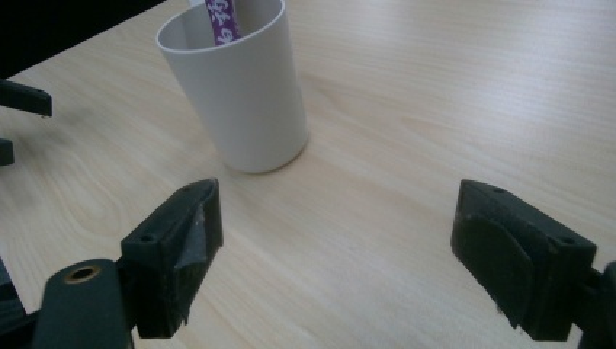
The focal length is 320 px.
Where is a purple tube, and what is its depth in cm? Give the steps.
Position in the image: (230, 26)
Edges: (211, 23), (234, 17)
Span in the image = √((234 - 211)² + (23 - 17)²) = 24 px
Real span ≈ 1.3 cm
Depth = focal length · real span / span in the image = 320 · 1.3 / 24 = 17.3 cm
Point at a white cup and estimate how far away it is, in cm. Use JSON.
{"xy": [236, 76], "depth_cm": 16.9}
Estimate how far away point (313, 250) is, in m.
0.18
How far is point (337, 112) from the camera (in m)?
0.26
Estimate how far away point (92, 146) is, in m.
0.30
